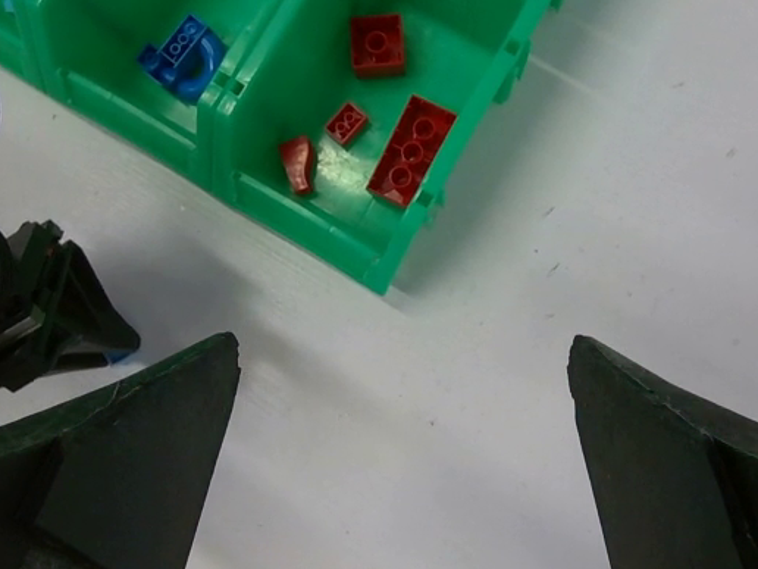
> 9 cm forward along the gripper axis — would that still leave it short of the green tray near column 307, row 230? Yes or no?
yes
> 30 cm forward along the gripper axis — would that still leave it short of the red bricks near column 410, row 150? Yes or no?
no
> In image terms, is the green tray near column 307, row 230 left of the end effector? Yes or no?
yes
